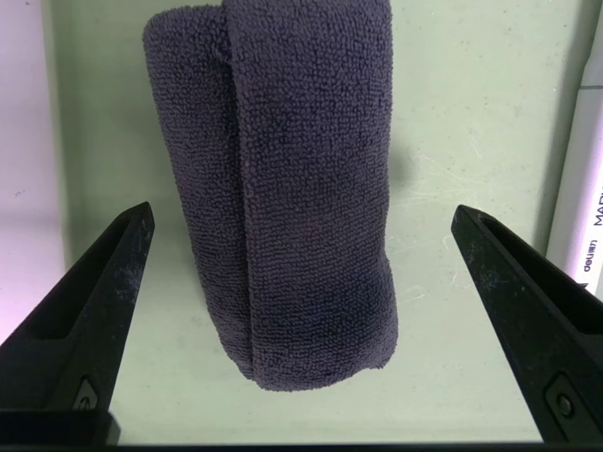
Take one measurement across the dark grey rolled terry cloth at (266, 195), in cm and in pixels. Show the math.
Actual size ≈ 6.1 cm
Opposite edges: (179, 197), (388, 193)
Size in pixels = √((388 - 179)² + (197 - 193)²) = 209 px
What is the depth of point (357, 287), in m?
0.117
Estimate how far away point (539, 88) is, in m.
0.142
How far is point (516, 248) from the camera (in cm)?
9.8
